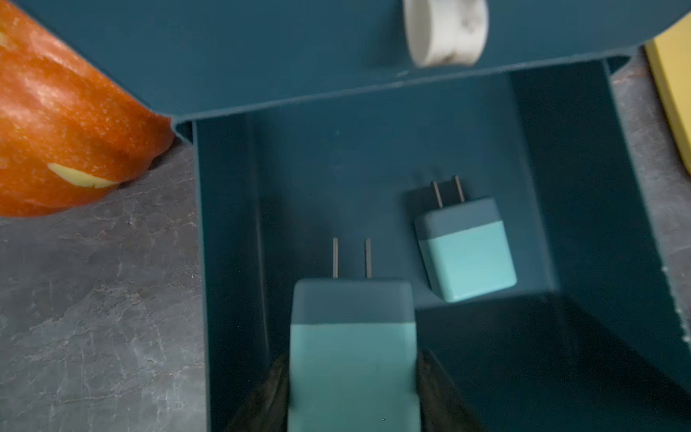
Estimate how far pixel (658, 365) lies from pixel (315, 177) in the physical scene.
18.2 cm
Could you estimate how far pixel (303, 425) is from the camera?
7.7 cm
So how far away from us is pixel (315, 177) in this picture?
16.8 cm
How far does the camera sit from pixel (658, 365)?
10.7 cm
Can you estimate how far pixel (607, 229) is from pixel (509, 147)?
6.9 cm
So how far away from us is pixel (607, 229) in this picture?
12.0 cm
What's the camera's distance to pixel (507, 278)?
13.3 cm
